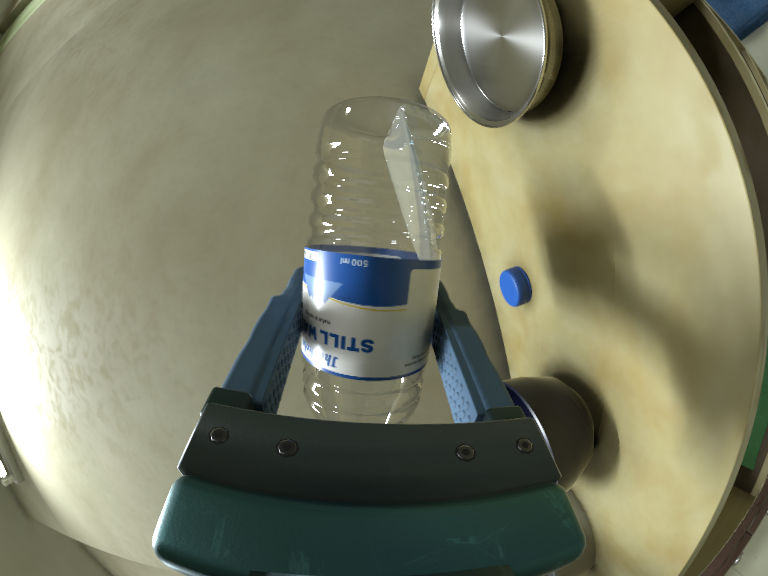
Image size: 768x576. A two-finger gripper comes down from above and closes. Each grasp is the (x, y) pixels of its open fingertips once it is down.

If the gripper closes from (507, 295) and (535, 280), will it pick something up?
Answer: Yes

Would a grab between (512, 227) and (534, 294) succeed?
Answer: No

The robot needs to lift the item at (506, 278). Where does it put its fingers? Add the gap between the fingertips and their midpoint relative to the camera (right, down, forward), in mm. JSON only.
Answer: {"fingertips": [[507, 254], [528, 316]], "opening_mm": 53, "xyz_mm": [108, -2, 219]}

